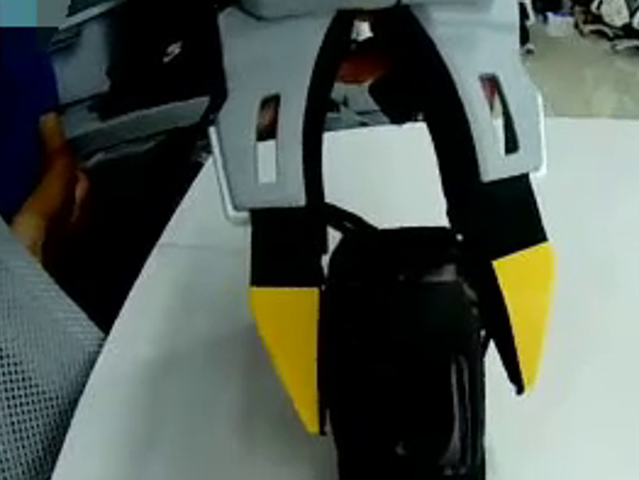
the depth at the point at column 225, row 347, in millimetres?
It's roughly 254 mm from the lens.
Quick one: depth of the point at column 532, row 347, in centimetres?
Estimated at 15.2 cm.
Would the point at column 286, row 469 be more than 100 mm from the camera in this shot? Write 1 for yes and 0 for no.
1
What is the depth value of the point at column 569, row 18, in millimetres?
4270 mm or so.
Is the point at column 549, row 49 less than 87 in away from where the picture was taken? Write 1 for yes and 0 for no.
0
